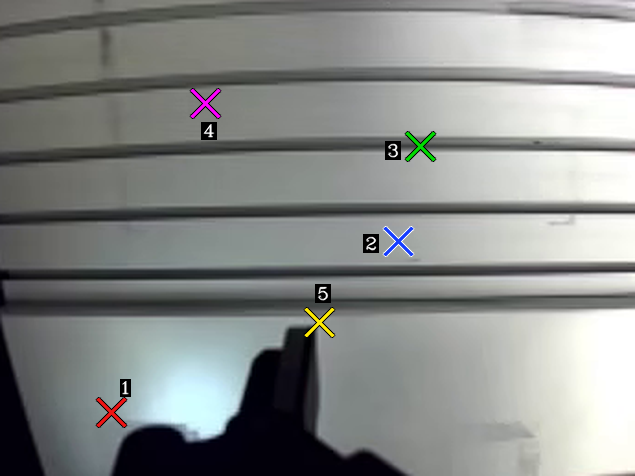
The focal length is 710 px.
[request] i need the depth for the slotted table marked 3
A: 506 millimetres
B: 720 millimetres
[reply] A
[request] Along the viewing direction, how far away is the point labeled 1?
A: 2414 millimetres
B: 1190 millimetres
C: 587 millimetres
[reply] C
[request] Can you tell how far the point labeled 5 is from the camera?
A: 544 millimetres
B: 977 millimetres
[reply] A
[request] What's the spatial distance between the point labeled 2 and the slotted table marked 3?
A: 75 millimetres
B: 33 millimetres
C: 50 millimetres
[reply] A
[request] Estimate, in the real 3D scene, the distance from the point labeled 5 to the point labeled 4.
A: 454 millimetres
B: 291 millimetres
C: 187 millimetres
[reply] C
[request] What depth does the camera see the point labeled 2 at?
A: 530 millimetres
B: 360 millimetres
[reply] A
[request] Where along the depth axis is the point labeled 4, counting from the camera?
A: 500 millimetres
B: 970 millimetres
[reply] A
